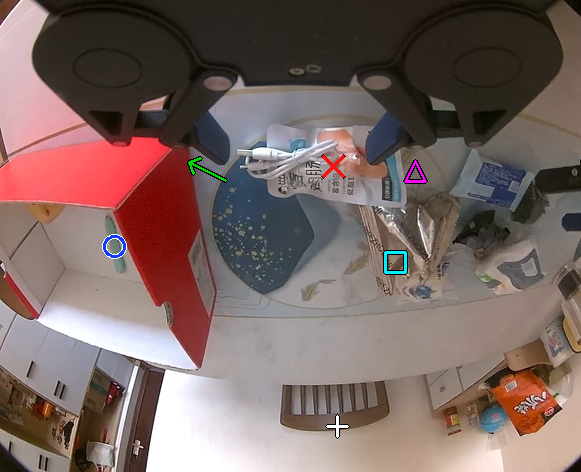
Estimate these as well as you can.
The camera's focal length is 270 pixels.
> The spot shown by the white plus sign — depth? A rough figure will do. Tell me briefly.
Somewhere near 875 millimetres.
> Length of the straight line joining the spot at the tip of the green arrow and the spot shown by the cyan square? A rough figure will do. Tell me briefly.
They're about 201 millimetres apart.
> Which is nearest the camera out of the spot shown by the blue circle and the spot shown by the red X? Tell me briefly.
That would be the spot shown by the red X.
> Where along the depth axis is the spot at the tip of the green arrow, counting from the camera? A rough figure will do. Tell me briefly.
I'd say 216 millimetres.
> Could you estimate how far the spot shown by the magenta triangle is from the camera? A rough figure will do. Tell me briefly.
225 millimetres.
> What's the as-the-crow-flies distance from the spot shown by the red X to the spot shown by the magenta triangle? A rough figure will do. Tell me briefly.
Best guess: 82 millimetres.
